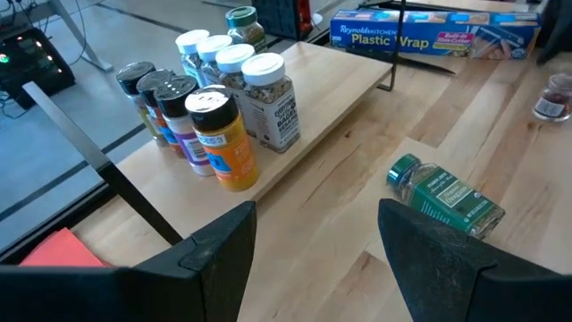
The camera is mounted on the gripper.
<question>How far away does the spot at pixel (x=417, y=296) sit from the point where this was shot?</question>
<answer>7.9 centimetres</answer>
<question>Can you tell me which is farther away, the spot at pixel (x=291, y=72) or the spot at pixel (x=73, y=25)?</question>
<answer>the spot at pixel (x=73, y=25)</answer>
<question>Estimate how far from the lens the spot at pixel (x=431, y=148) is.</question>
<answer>38.4 centimetres</answer>
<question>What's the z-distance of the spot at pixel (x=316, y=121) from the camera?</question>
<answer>38.9 centimetres</answer>
